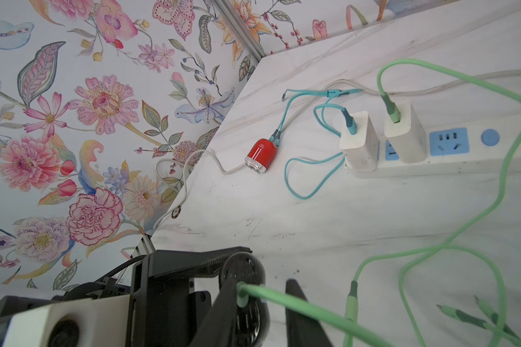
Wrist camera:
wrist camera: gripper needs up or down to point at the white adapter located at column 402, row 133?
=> up
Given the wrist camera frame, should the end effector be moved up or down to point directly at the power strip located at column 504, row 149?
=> up
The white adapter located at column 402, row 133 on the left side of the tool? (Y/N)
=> N
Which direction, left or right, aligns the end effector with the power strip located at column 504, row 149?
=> right
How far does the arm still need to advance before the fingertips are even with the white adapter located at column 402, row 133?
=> 16.3 cm
